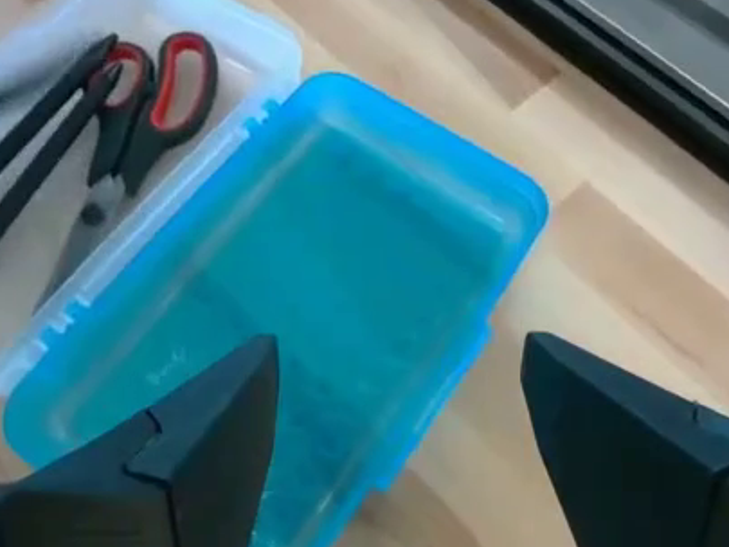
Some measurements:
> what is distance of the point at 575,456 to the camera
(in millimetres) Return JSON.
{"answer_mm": 87}
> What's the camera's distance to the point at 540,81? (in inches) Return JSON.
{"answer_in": 12.9}
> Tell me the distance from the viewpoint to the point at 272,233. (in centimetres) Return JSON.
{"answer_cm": 28.3}
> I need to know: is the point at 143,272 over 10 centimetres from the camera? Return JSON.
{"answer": true}
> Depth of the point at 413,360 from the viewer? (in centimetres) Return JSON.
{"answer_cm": 26.0}
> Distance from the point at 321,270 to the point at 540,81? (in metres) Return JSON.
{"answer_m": 0.168}
